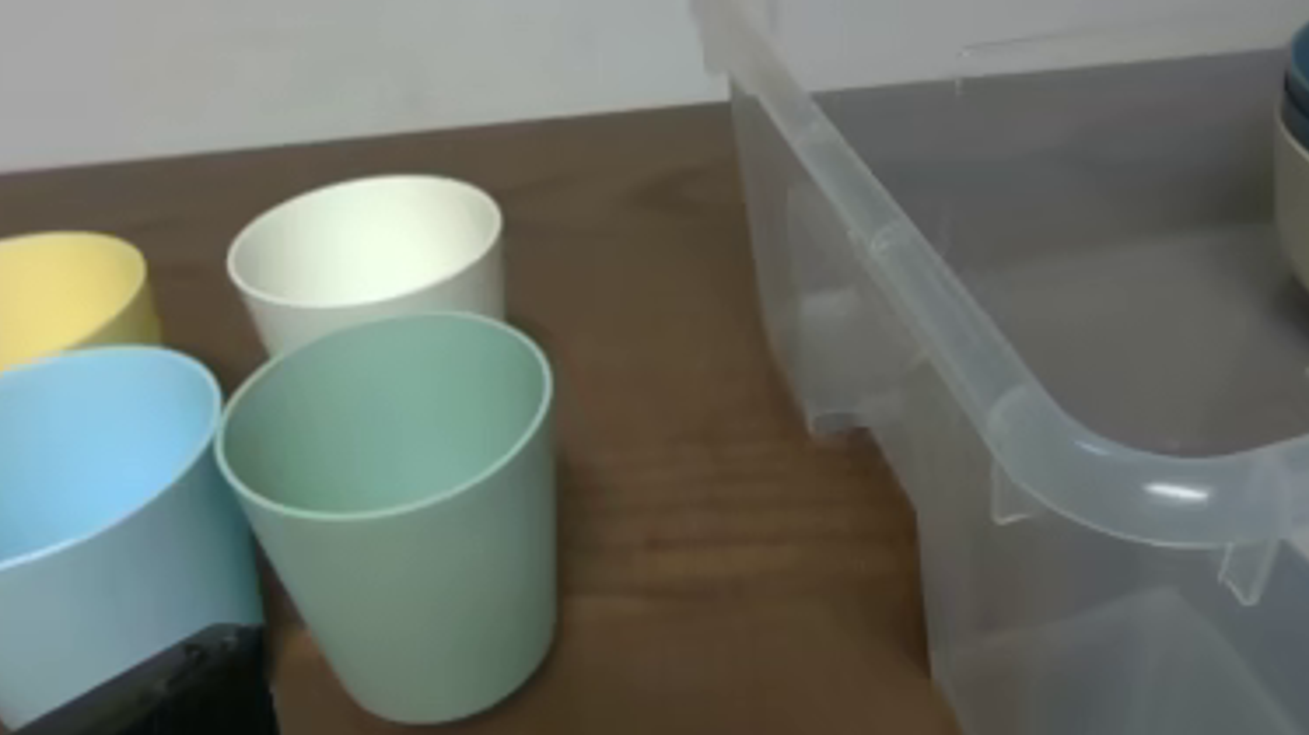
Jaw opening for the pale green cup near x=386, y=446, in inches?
Roughly 2.7 inches
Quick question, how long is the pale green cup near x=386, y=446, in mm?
Roughly 100 millimeters
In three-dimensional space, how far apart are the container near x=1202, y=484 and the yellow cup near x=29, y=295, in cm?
Roughly 33.6 centimeters
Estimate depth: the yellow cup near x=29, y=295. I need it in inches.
Roughly 13.2 inches
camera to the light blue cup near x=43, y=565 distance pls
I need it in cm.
Roughly 23.1 centimeters
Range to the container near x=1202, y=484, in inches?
Roughly 6.4 inches
